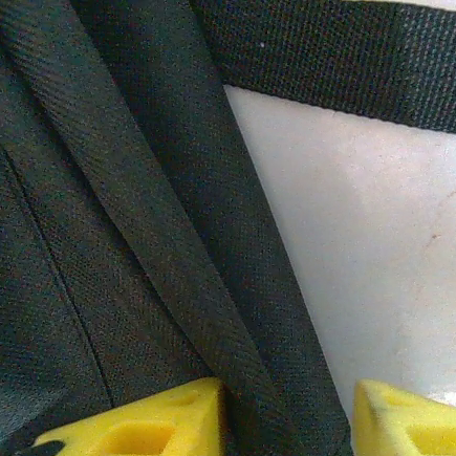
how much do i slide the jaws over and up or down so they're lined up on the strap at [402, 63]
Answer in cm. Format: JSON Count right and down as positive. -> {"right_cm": 2.7, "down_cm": -6.9}
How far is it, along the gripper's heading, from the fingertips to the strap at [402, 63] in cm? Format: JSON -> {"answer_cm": 4.4}
